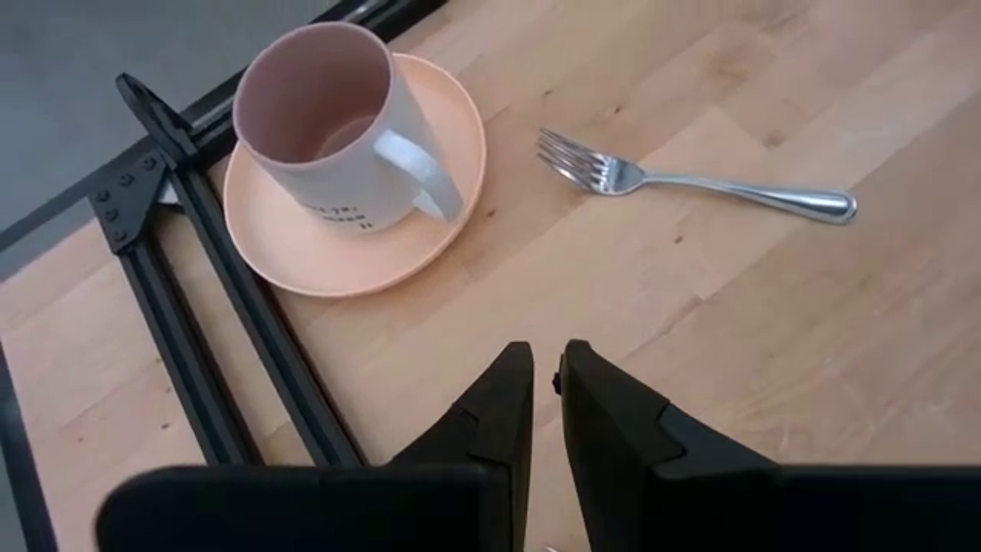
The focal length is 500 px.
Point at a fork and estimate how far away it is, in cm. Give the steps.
Pixel: (690, 183)
Edges: (538, 154), (850, 220)
Apparent span = √((850 − 538)² + (220 − 154)²) = 319 px
Real span ≈ 18.8 cm
Depth = focal length × real span / apparent span = 500 × 18.8 / 319 = 29.5 cm
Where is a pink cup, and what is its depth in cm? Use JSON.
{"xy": [330, 140], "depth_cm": 34.4}
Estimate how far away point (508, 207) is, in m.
0.325
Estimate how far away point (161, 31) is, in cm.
171.0
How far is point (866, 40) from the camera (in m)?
0.321
